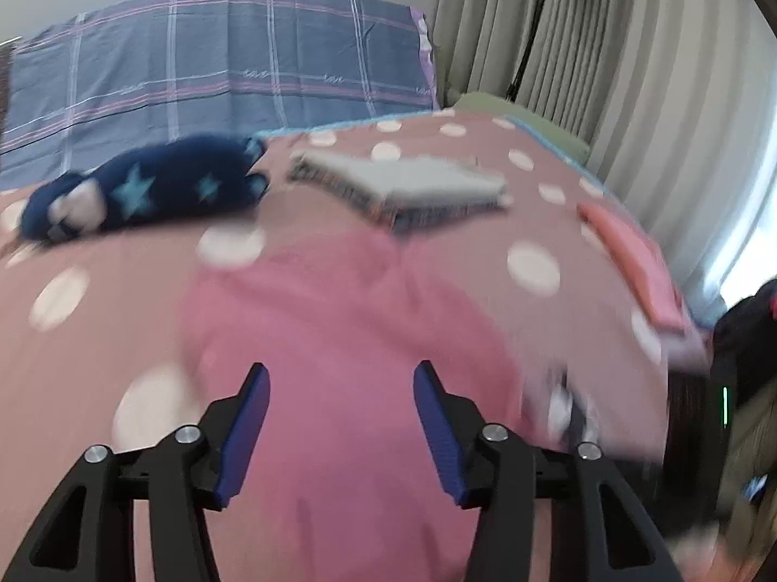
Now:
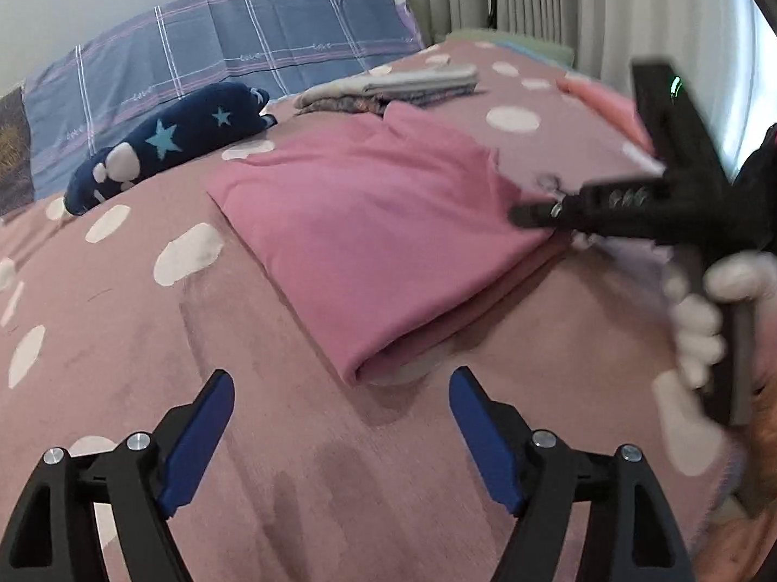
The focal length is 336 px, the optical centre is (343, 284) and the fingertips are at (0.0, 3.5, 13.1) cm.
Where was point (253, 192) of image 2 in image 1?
[229, 359]
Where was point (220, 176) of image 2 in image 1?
[194, 304]
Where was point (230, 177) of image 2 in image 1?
[205, 317]
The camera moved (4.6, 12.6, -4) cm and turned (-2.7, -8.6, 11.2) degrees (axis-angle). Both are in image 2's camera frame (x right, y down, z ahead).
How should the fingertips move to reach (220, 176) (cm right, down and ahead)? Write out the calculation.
In image 1: (194, 304)
Lens distortion: too large to triangulate
Estimated depth ~ 31.6 cm
Right of the camera ~ -12.6 cm
Down from the camera ~ -11.1 cm
From the fingertips = (right, down, depth) - fingertips = (-12.6, -11.1, 31.6) - (0.0, 3.5, 13.1) = (-12.6, -14.6, 18.5) cm
Between the fingers? no
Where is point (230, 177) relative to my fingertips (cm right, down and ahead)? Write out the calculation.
In image 1: (205, 317)
Lens distortion: too large to triangulate
Estimated depth ~ 30.1 cm
Right of the camera ~ -11.0 cm
Down from the camera ~ -10.4 cm
From the fingertips = (right, down, depth) - fingertips = (-11.0, -10.4, 30.1) - (0.0, 3.5, 13.1) = (-11.0, -13.9, 17.0) cm
Between the fingers? no
